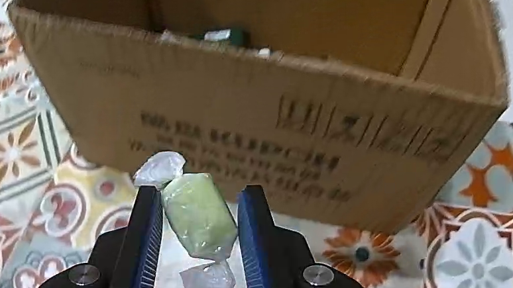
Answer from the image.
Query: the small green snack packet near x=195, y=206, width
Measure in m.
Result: approx. 0.017 m
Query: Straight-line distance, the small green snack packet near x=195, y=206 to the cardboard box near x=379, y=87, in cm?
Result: approx. 7.9 cm
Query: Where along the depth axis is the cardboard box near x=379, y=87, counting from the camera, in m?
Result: approx. 0.138 m
